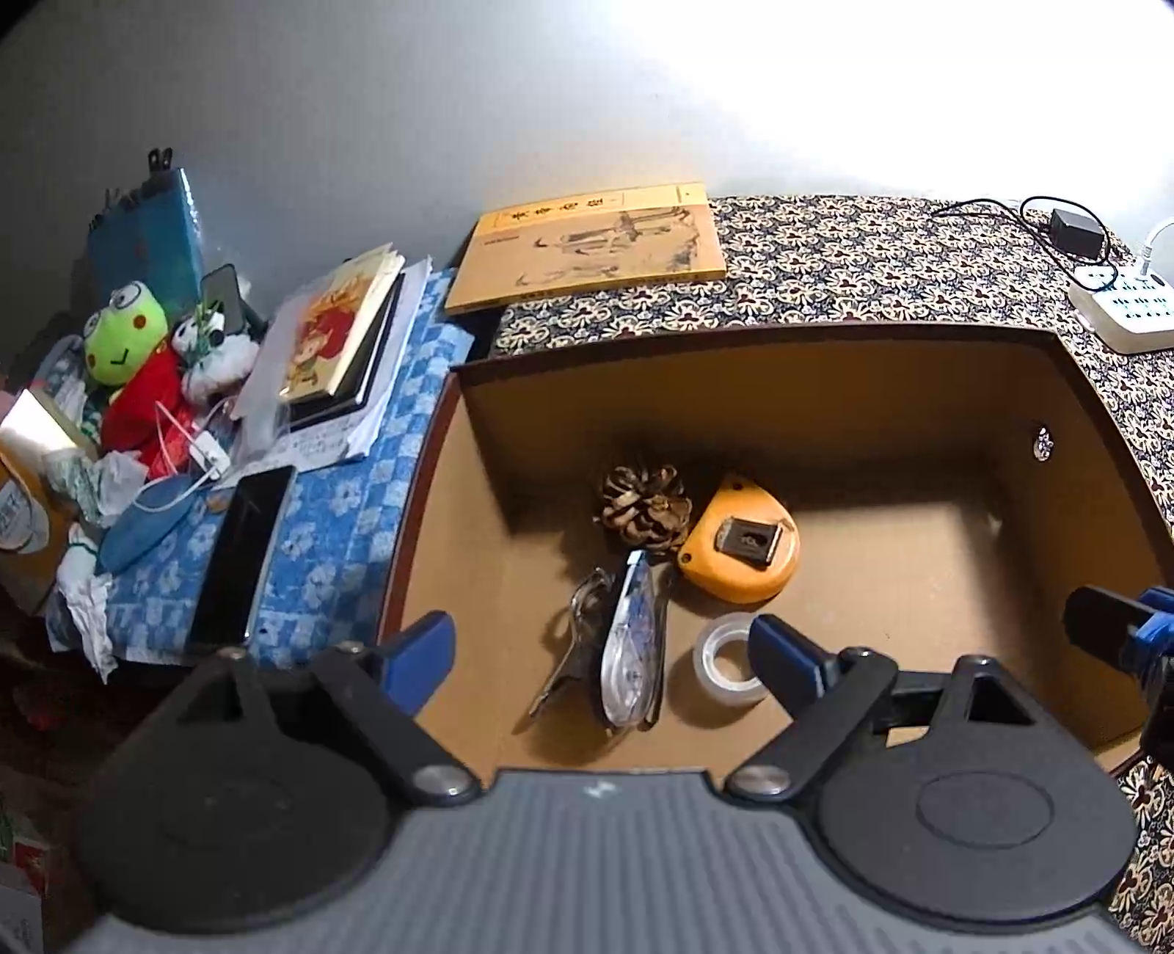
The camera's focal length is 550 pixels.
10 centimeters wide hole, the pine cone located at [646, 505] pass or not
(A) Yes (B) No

(A) Yes

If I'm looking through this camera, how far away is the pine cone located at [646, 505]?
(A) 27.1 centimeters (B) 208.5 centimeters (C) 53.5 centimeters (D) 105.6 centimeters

(A) 27.1 centimeters

